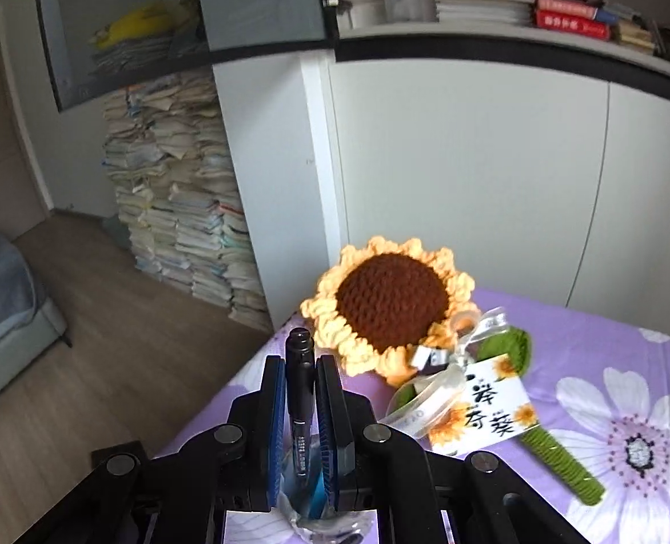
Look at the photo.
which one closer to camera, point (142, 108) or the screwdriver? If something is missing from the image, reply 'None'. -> None
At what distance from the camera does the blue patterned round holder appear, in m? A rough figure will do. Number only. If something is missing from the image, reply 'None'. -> None
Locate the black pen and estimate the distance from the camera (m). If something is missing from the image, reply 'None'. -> (299, 396), 0.11m
